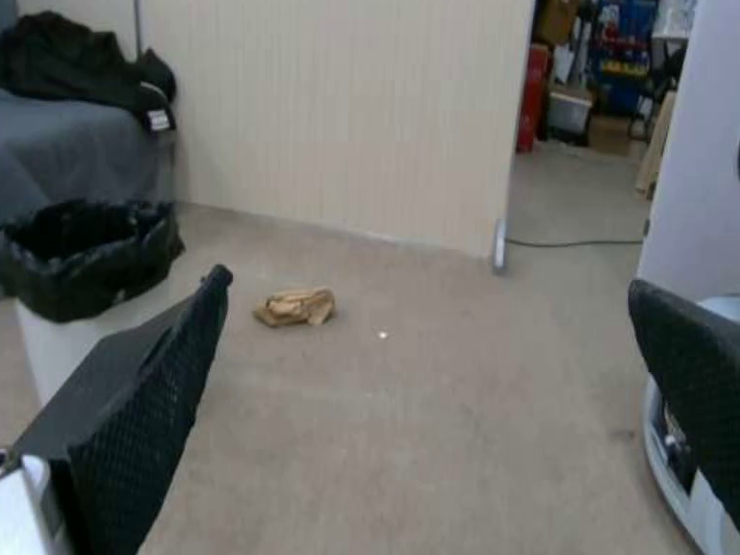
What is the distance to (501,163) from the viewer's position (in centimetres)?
156.1

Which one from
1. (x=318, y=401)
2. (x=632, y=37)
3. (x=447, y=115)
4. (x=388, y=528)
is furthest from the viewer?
(x=632, y=37)

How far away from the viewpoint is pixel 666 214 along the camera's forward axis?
1405 millimetres

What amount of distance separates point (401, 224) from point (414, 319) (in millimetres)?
506

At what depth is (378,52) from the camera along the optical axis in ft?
5.075

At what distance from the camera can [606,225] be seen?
82.91 inches

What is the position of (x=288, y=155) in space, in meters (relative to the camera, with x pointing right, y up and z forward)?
(-0.281, 0.315, 1.681)

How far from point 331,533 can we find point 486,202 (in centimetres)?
113.2

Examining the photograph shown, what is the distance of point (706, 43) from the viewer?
127.9cm

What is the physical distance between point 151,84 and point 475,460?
1.411 meters

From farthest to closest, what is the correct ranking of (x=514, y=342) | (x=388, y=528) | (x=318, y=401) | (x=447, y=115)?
1. (x=447, y=115)
2. (x=514, y=342)
3. (x=318, y=401)
4. (x=388, y=528)

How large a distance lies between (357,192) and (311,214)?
180mm

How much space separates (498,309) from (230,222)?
938mm

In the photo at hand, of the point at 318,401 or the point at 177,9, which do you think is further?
the point at 177,9

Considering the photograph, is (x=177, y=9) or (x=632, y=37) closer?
(x=177, y=9)

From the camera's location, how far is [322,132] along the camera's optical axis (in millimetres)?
1641

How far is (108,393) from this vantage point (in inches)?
3.30

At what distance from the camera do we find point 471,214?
161.5 cm

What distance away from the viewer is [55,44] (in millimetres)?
1563

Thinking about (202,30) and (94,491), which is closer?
(94,491)

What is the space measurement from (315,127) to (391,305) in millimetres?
618

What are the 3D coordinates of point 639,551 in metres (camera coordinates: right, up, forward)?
(0.401, -0.306, 0.668)

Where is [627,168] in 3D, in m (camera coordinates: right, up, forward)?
(1.885, 0.594, 3.381)
